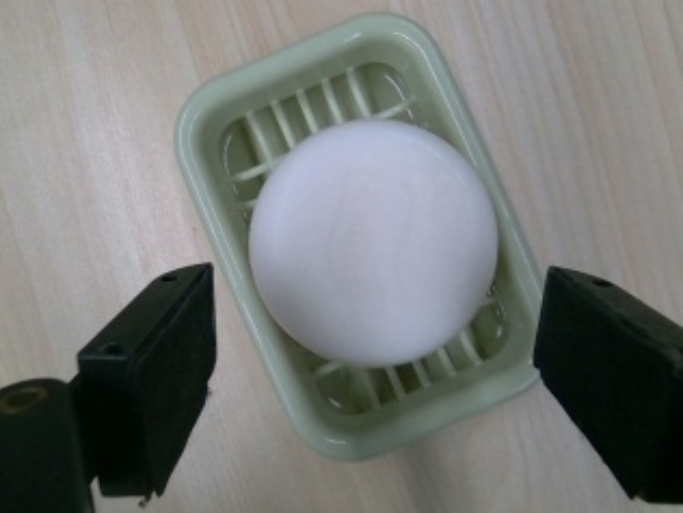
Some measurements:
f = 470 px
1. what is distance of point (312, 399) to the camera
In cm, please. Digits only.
14.2
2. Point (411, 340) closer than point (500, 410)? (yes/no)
Yes.
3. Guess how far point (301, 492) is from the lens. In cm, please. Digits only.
17.0
